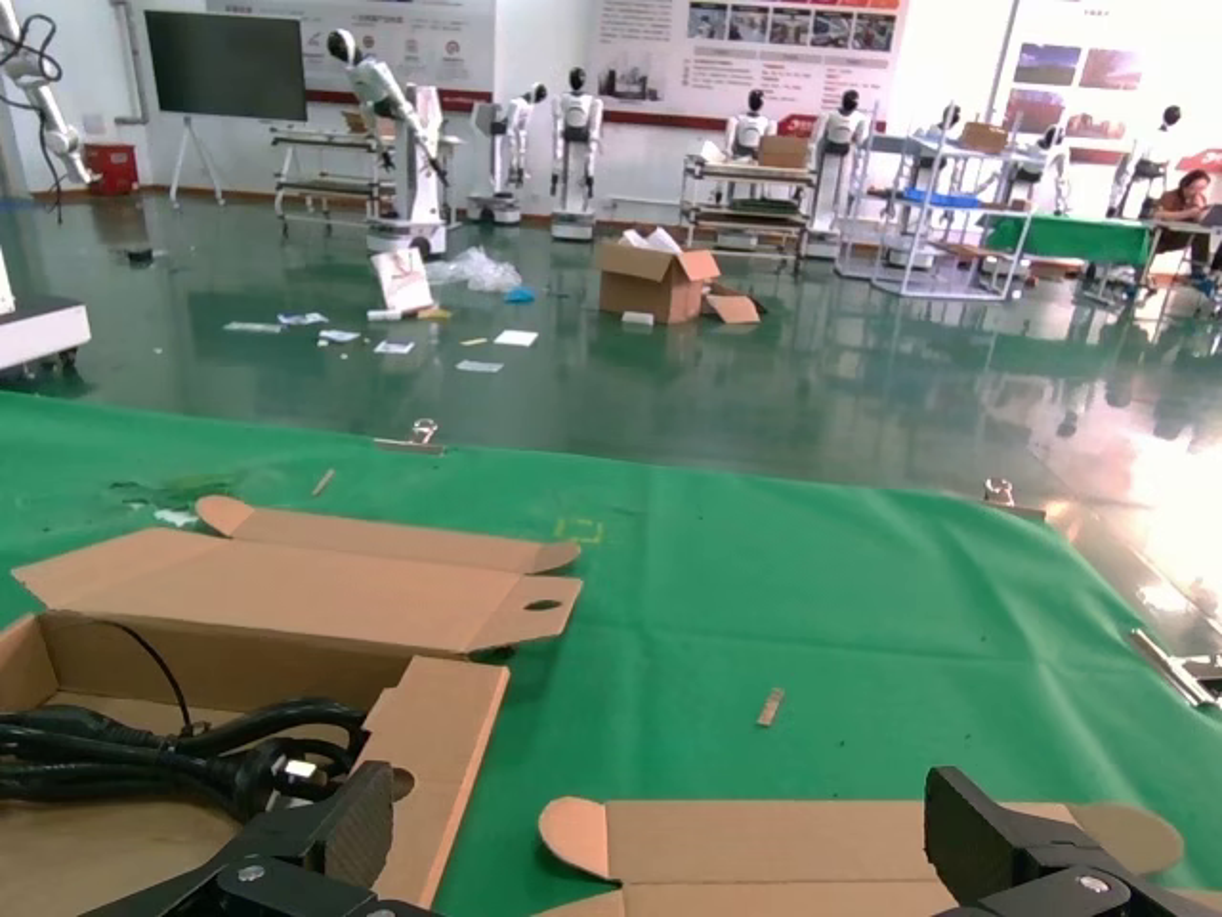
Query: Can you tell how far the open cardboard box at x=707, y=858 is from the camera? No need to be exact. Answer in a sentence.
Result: The open cardboard box at x=707, y=858 is at a depth of 345 millimeters.
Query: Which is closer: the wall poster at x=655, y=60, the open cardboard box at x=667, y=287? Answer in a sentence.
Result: Measured from the camera, the closer of the wall poster at x=655, y=60 and the open cardboard box at x=667, y=287 is the open cardboard box.
